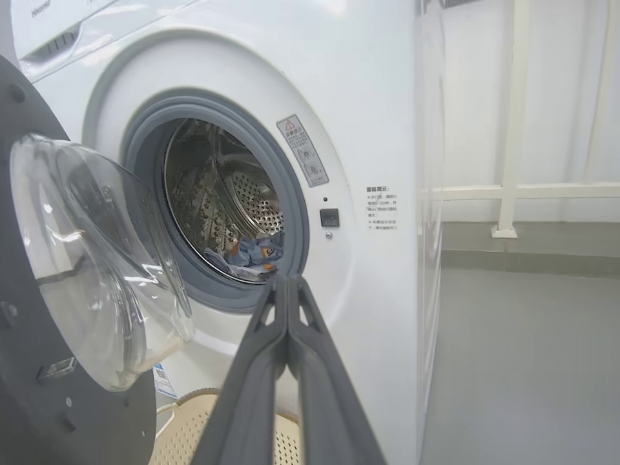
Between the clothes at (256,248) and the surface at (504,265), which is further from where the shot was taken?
the surface at (504,265)
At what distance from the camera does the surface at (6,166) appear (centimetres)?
19.9cm
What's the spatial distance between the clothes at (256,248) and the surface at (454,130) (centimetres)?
93.7cm
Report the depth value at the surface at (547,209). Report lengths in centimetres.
125.2cm
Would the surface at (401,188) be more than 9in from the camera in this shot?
yes
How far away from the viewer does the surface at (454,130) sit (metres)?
1.233m
